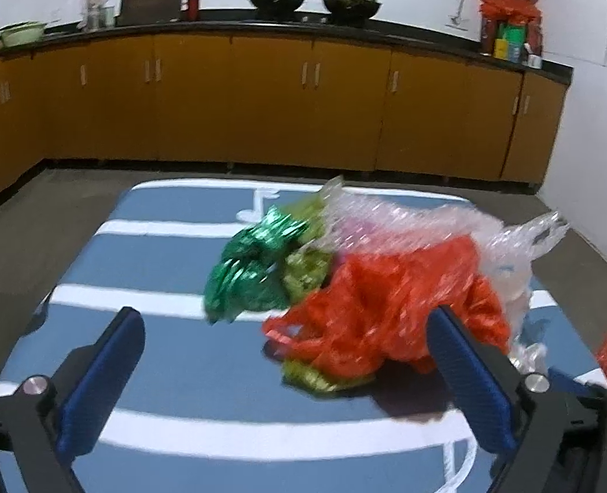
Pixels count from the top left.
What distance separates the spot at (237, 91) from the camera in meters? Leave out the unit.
1.54
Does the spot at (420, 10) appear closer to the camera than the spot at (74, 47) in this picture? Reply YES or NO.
NO
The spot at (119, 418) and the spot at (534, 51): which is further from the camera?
spot at (534, 51)
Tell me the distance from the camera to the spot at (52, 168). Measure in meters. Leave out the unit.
1.72
